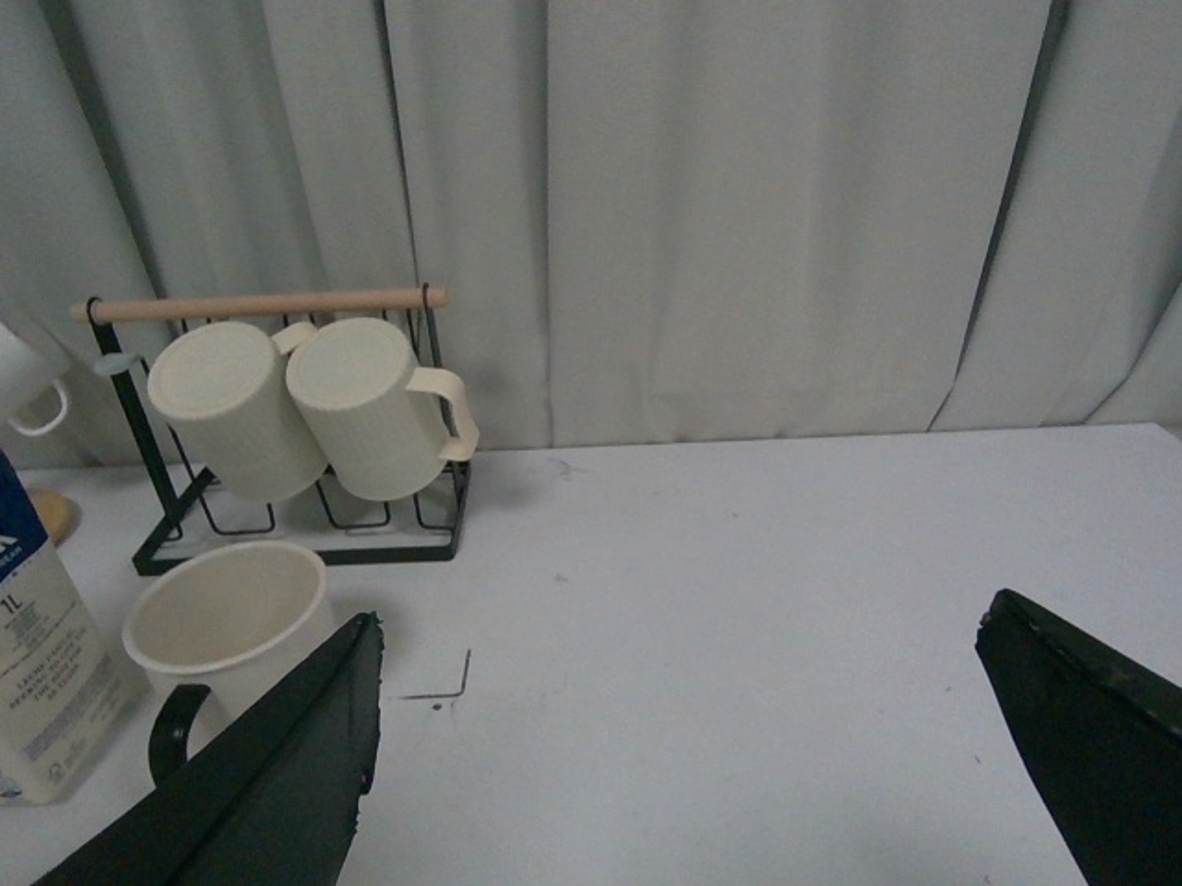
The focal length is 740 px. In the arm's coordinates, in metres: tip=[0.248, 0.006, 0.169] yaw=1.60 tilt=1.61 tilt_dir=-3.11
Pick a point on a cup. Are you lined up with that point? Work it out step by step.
Cup: at (215, 383)
Going straight down, the gripper lands: below the image
Gap right in the image ≈ -0.231 m
Gap up in the image ≈ 0.315 m
Image right, in the arm's axes = (cos(yaw), sin(yaw)) = (cos(1.60), sin(1.60)) = (-0.029, 1.000)
Image up, in the arm's axes = (-sin(yaw), cos(yaw)) = (-1.000, -0.029)
Move = gap right × image right + gap up × image up = -0.231 × (-0.029, 1.000) + 0.315 × (-1.000, -0.029) = (-0.308, -0.240) m
New position = tip + move = (0.248, 0.006) + (-0.308, -0.240) = (-0.060, -0.234) m
Distance to move = √((-0.308)² + (-0.240)²) = 0.390 m
Lined up (within 0.02 m)? 0.390 ≥ 0.02, so no
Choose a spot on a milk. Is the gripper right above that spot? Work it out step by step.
Milk: at (63, 683)
Going straight down, the gripper lands: below the image
Gap right in the image ≈ -0.268 m
Gap up in the image ≈ 0.178 m
Image right, in the arm's axes = (cos(yaw), sin(yaw)) = (cos(1.60), sin(1.60)) = (-0.029, 1.000)
Image up, in the arm's axes = (-sin(yaw), cos(yaw)) = (-1.000, -0.029)
Move = gap right × image right + gap up × image up = -0.268 × (-0.029, 1.000) + 0.178 × (-1.000, -0.029) = (-0.170, -0.273) m
New position = tip + move = (0.248, 0.006) + (-0.170, -0.273) = (0.078, -0.267) m
Distance to move = √((-0.170)² + (-0.273)²) = 0.322 m
Lined up (within 0.02 m)? 0.322 ≥ 0.02, so no
